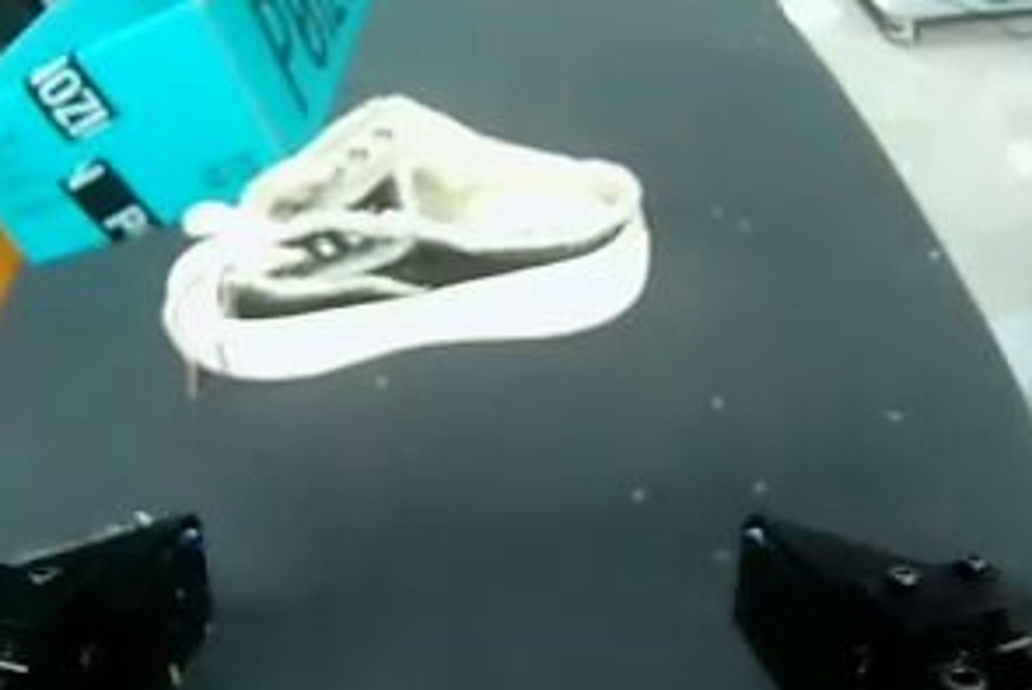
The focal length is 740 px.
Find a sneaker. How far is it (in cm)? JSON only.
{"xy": [414, 232], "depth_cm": 31.8}
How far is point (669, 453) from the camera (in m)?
0.29
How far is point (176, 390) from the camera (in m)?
0.41
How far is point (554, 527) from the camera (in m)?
0.29
